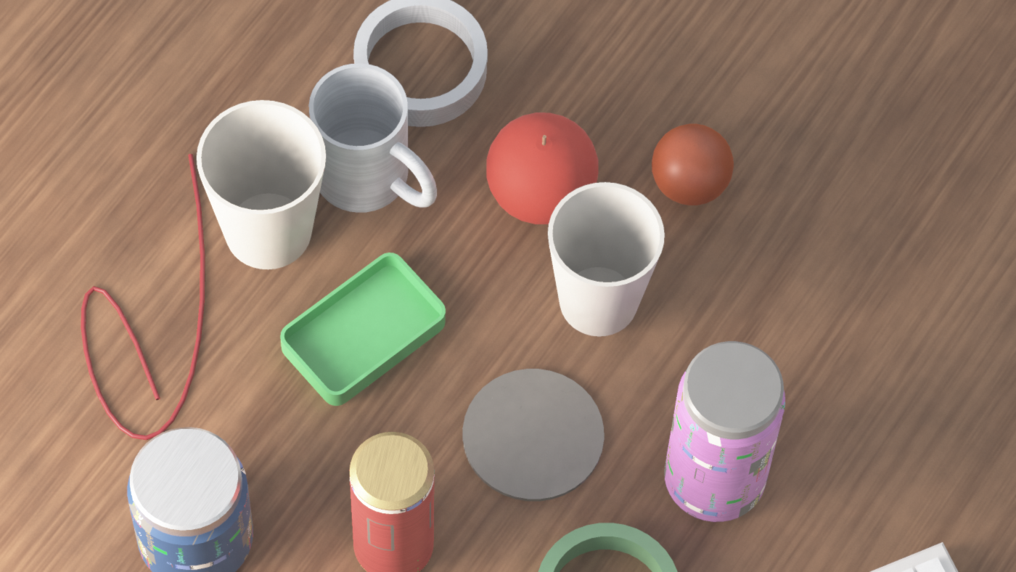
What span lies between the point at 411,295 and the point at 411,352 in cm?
4.2

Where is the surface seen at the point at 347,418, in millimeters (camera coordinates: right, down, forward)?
(-108, 89, 2200)

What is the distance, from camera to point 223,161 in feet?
7.25

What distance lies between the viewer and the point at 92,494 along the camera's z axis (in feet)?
7.13

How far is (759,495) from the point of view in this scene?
2.16 meters

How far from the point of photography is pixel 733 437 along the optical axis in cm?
204.6

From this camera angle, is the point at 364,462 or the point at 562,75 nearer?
the point at 364,462

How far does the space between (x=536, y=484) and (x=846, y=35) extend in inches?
16.41

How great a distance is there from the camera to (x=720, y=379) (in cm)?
205.2

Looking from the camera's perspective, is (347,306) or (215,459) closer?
(215,459)

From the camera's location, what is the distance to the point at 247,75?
231.3 cm

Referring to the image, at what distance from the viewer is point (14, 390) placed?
2.20 metres

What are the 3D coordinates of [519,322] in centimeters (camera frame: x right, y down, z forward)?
(0.8, 2.5, 223.4)

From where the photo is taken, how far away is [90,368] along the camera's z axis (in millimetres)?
2208

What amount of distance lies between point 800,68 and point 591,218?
22.9cm

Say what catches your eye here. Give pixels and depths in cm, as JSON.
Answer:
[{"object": "cup", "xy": [263, 176], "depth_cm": 225.0}]

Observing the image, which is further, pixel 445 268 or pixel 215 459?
pixel 445 268

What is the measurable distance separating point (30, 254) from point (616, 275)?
40.5cm
